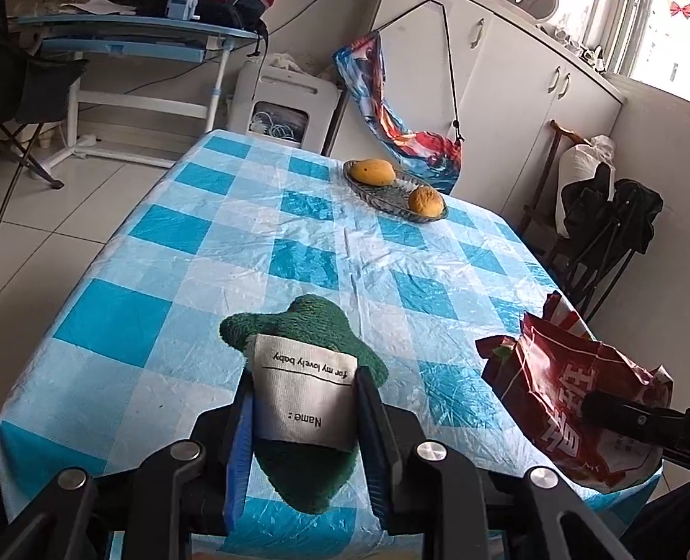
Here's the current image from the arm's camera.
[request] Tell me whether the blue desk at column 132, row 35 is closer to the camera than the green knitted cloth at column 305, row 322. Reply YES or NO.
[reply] NO
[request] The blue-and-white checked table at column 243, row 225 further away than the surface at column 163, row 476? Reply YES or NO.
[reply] YES
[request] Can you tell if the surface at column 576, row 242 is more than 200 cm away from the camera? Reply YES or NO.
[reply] NO
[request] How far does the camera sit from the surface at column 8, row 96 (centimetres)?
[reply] Around 54.5 cm
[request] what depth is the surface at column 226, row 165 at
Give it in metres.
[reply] Around 0.408 m
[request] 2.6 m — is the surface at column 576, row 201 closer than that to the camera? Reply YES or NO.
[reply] YES
